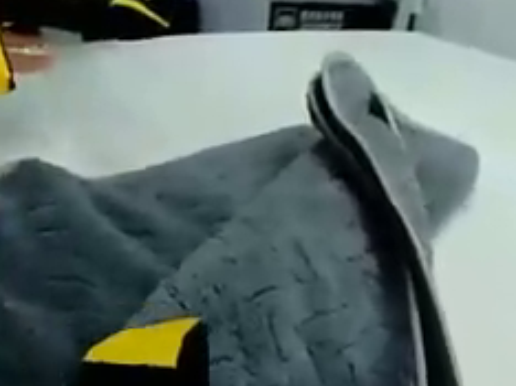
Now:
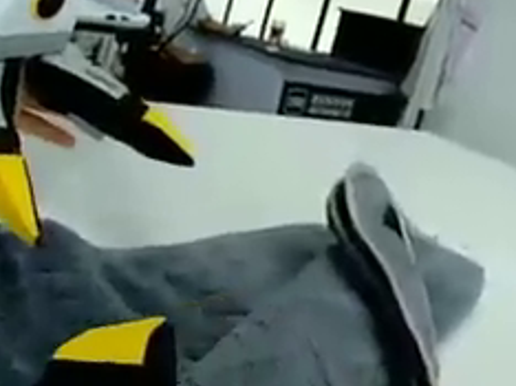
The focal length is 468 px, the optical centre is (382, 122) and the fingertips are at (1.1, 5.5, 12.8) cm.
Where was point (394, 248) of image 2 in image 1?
[380, 136]
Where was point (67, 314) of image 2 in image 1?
[57, 244]
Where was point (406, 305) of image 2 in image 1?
[394, 190]
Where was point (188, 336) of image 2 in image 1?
[174, 247]
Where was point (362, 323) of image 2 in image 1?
[349, 211]
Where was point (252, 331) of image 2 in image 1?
[237, 232]
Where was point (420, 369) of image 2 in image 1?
[411, 254]
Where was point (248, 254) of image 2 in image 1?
[235, 163]
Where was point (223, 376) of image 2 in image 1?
[203, 275]
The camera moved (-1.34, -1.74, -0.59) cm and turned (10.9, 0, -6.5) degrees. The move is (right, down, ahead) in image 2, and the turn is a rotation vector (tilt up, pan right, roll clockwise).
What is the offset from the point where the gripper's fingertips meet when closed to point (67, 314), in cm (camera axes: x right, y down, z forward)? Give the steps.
In image 1: (57, 244)
Lens distortion: large, but it mostly cancels out here
Corrected for the turn = (57, 244) rotated by (-10.9, 0, 6.5) degrees = (19, 304)
Parallax in x = 19 - 67 = -48 px
Pixels from centre = 19 - 382 = -363 px
Depth = (focal length × move right - pixels from centre × move ahead) / parallax = (468 × (-1.34) - (-363) × (-0.59)) / (-48) = (-627.12 - 214.17) / (-48) = -841.29 / (-48) = 17.5 cm
Right of the camera ≈ -15.3 cm
Down from the camera ≈ 9.3 cm
From the fingertips = (right, down, depth) - fingertips = (-15.3, 9.3, 17.5) - (1.1, 5.5, 12.8) = (-16.4, 3.8, 4.7) cm
Between the fingers? no
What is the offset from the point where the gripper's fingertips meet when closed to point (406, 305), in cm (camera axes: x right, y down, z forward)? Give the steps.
In image 1: (394, 190)
Lens distortion: too large to triangulate
Depth by eye ≈ 21.5 cm
Right of the camera ≈ 1.2 cm
Down from the camera ≈ 8.9 cm
From the fingertips = (right, down, depth) - fingertips = (1.2, 8.9, 21.5) - (1.1, 5.5, 12.8) = (0.1, 3.4, 8.7) cm
Between the fingers? no
